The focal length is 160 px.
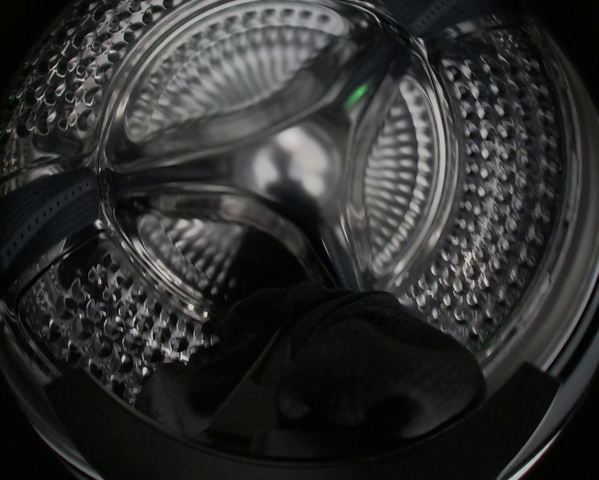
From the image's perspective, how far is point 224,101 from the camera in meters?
0.11

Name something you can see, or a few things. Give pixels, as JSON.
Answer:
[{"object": "black garment", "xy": [350, 368]}]

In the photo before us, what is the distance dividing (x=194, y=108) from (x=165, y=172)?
0.07 m

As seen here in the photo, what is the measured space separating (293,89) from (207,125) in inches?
3.29

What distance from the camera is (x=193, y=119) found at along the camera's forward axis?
11.4 centimetres

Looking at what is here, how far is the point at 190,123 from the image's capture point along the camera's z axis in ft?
0.38

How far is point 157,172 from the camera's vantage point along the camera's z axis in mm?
131

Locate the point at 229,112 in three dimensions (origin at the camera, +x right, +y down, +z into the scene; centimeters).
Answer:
(-6.2, -11.3, 11.4)

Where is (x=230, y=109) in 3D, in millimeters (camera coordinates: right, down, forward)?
(-61, -115, 113)

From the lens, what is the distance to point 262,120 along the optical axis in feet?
0.39

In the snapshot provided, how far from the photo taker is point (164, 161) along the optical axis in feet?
0.42

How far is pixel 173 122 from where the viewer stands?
0.11 m

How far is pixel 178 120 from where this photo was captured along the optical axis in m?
0.11
